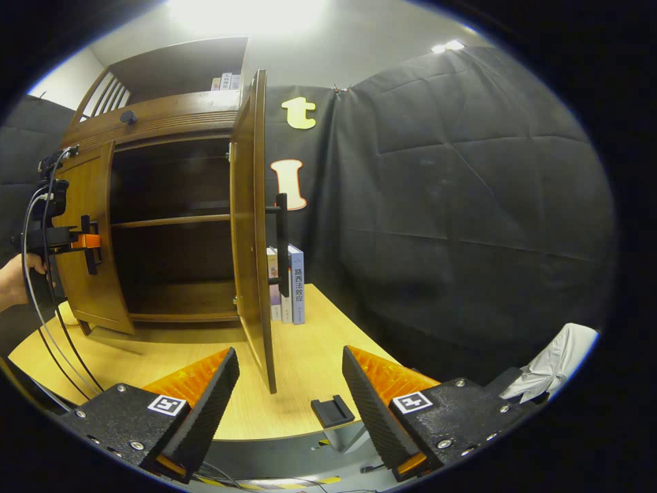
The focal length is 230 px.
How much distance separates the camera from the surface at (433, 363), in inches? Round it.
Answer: 25
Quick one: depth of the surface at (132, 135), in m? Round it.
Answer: 0.29
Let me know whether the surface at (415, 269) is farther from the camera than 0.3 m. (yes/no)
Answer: yes
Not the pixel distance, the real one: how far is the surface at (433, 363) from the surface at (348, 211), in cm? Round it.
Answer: 81
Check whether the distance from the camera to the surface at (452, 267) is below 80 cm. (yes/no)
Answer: yes
